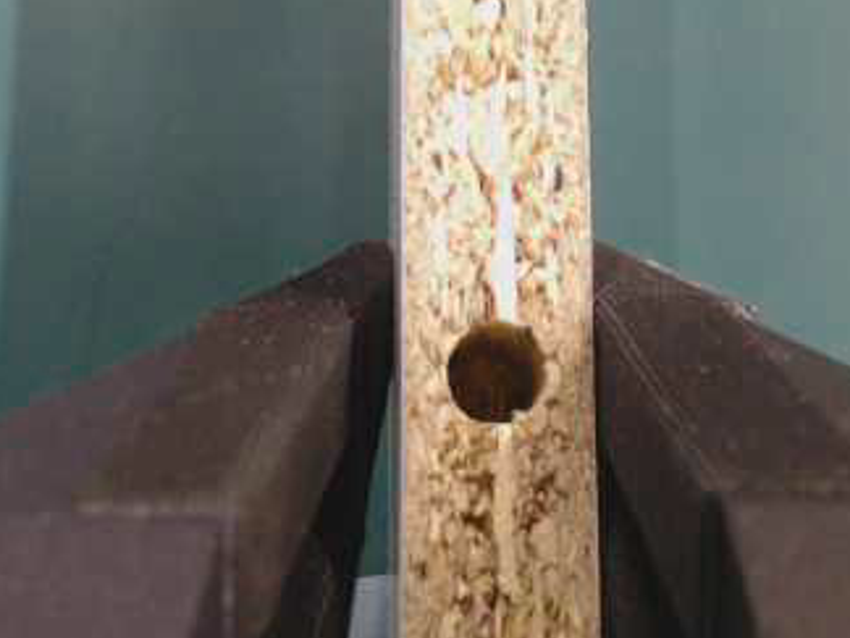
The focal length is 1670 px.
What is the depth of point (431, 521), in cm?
13.2
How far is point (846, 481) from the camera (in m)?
0.089
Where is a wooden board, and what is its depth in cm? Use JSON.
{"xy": [497, 6], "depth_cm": 13.4}
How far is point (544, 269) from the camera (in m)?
0.147
